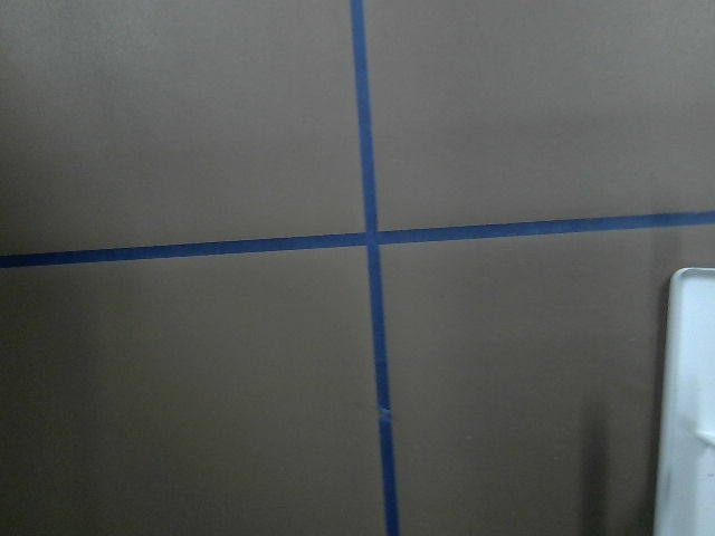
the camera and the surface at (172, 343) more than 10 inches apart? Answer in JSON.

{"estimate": true}

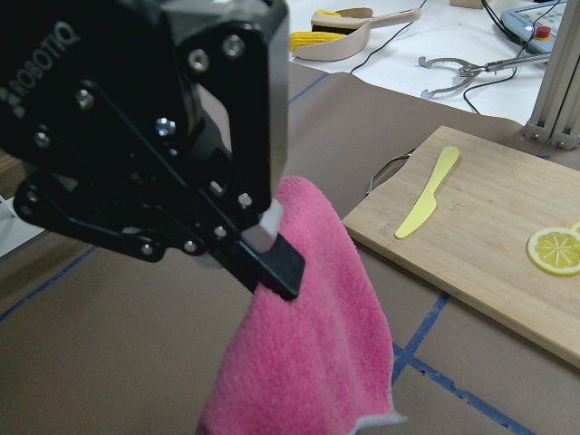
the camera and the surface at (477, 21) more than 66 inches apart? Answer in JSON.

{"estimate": false}

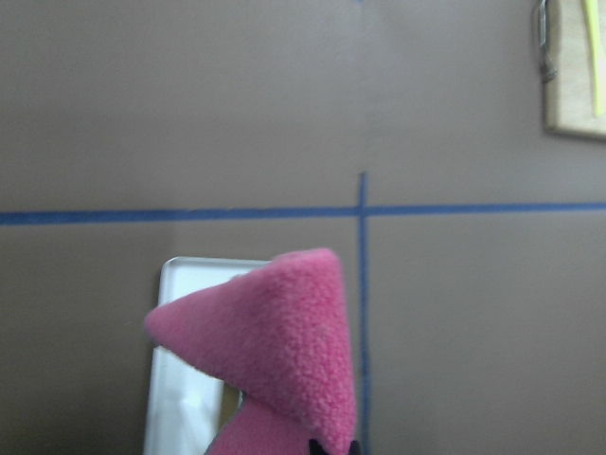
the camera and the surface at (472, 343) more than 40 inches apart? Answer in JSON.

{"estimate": false}

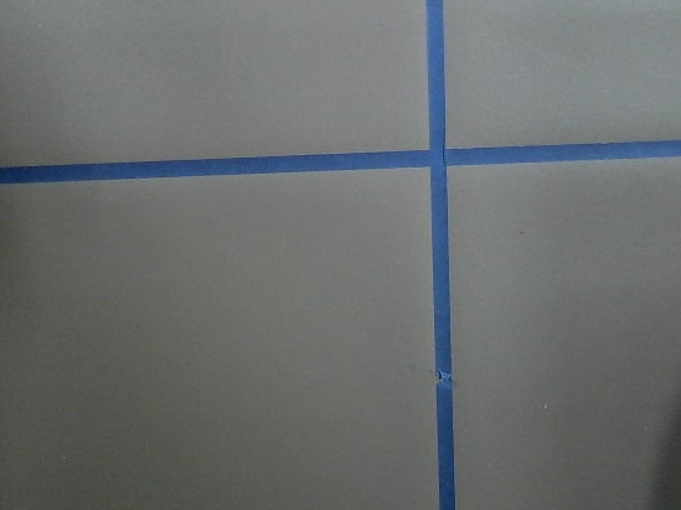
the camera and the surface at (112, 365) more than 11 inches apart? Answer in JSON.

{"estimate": true}

